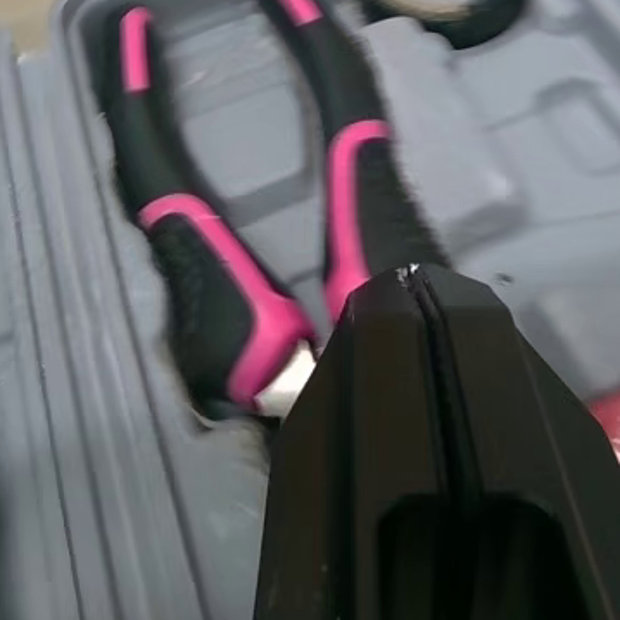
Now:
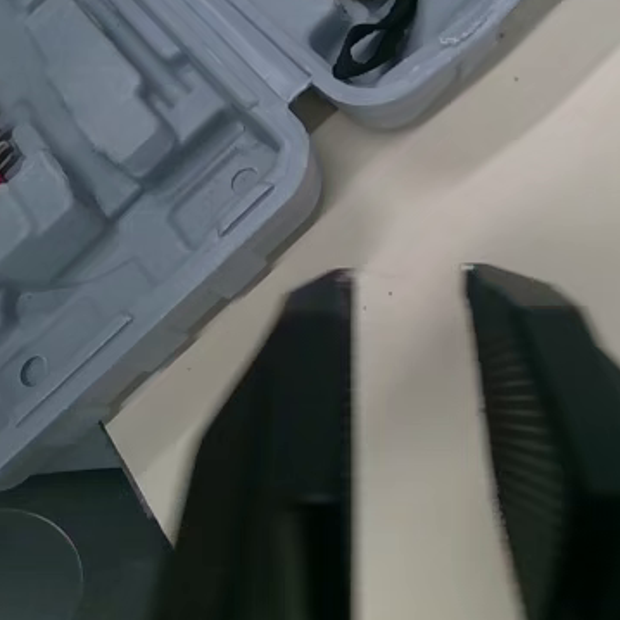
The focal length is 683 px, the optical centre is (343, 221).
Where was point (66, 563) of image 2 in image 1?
out of view
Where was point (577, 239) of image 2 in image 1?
out of view
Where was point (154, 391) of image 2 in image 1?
out of view
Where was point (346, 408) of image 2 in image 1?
on the gripper
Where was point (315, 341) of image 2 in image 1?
on the gripper
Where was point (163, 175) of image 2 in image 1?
out of view
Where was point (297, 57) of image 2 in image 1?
out of view
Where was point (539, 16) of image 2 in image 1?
out of view
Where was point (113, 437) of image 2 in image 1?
out of view
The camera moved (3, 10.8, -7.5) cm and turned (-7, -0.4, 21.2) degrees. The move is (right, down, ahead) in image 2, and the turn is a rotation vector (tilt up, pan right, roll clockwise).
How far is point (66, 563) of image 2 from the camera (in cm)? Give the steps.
Same point in image 1: out of view, so can't triangulate
Estimated depth: about 23.6 cm
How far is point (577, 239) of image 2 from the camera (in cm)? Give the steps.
Same point in image 1: out of view, so can't triangulate
Estimated depth: about 14.6 cm
